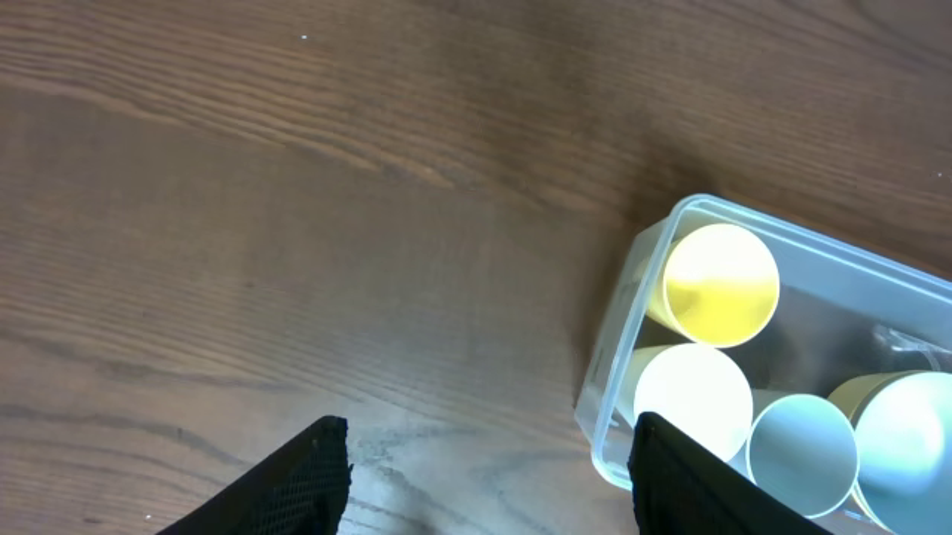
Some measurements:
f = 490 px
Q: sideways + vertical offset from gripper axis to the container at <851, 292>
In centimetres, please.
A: To center the container at <851, 292> on the tool axis, the gripper moves 27.5 centimetres to the right and 9.9 centimetres down.
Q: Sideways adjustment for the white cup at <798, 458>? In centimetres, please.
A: 22.0 centimetres to the right.
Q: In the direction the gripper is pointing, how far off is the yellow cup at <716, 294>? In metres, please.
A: 0.215 metres from the fingertips.
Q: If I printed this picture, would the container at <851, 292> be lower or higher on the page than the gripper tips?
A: The container at <851, 292> is higher in the picture.
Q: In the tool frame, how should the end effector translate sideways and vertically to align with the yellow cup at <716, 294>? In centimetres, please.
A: The gripper should go 16.1 centimetres to the right and 8.8 centimetres down.
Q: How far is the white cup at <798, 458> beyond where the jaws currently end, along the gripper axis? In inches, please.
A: 6.6 inches.
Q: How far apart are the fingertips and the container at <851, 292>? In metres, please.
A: 0.378 metres, roughly.
